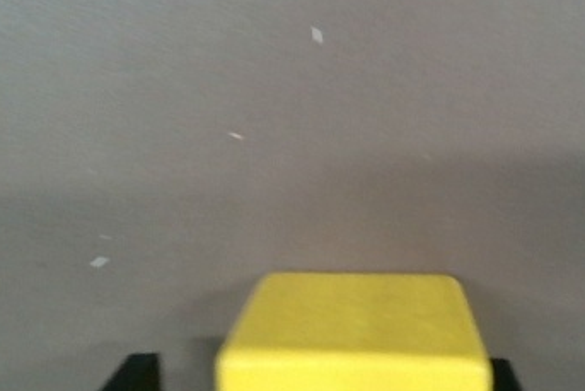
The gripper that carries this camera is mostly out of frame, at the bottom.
Depth aside, aligning with the yellow block needs a move of 0.3 in to the right and 0.9 in up.
